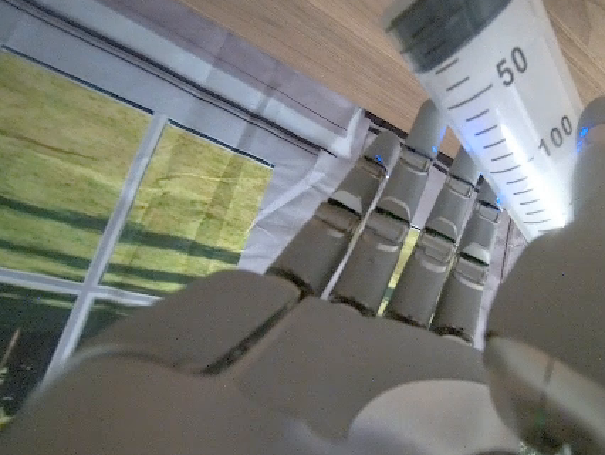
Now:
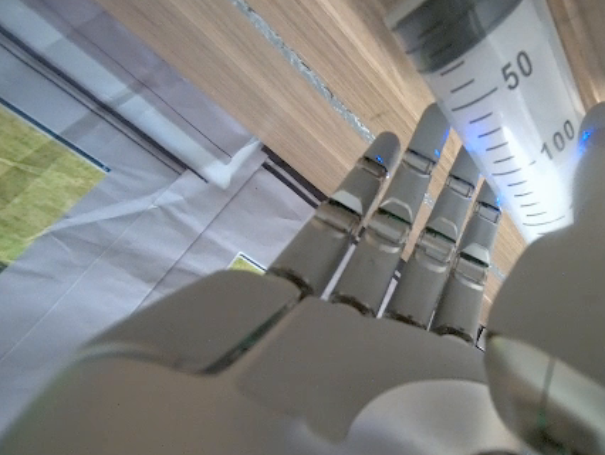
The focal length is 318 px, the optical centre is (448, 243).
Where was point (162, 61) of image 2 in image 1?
[277, 62]
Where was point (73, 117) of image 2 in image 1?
[239, 131]
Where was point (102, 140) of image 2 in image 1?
[262, 143]
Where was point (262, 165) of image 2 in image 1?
[368, 130]
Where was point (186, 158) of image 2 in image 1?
[316, 140]
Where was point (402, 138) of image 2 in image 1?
hidden
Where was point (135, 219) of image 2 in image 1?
[300, 200]
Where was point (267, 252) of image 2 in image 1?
hidden
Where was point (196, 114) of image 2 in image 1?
[312, 100]
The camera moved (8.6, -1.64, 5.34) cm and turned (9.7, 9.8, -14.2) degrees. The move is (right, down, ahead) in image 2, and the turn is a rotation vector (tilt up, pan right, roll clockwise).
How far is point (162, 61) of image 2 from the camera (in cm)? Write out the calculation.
Same point in image 1: (277, 62)
Lens distortion: small, but non-square pixels can throw off triangulation
Depth: about 37.8 cm
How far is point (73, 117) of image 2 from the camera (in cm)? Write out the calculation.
Same point in image 1: (239, 131)
Lens distortion: small, but non-square pixels can throw off triangulation
Depth: about 33.2 cm
